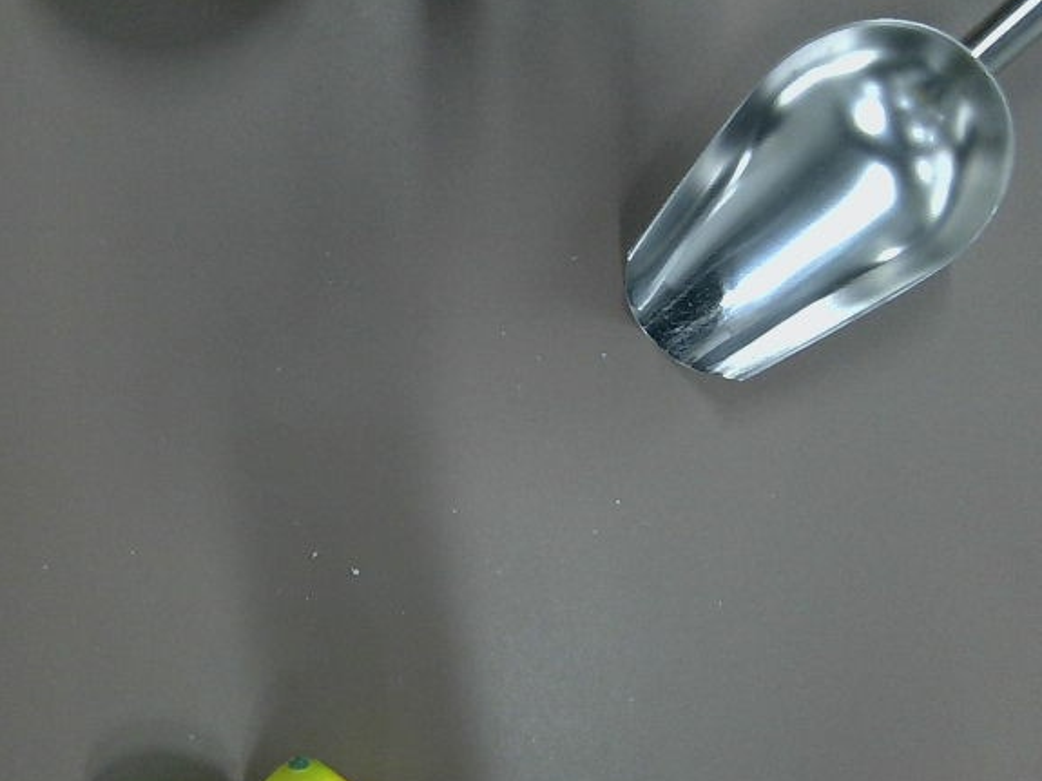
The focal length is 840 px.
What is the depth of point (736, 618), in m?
0.357
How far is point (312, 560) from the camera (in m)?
0.367
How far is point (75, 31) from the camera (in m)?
0.360
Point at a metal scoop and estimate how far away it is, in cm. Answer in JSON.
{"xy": [818, 198], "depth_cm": 31.9}
